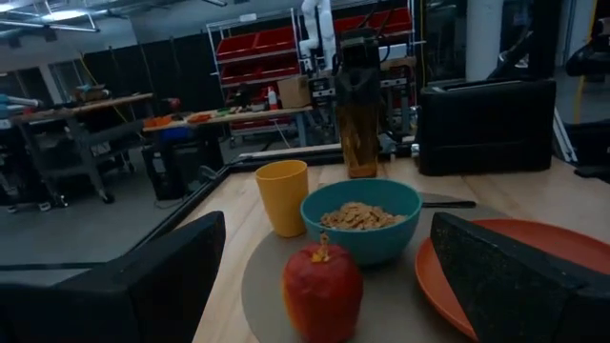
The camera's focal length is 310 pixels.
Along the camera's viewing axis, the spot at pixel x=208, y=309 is 0.35 meters out.
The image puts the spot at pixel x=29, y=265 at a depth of 2.31 meters.
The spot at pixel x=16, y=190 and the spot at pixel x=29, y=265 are 1.66 meters apart.
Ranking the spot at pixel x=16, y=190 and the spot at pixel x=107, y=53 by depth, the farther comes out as the spot at pixel x=107, y=53.
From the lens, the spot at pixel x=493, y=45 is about 4.82 meters away.
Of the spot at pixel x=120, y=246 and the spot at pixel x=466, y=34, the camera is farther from the spot at pixel x=466, y=34.
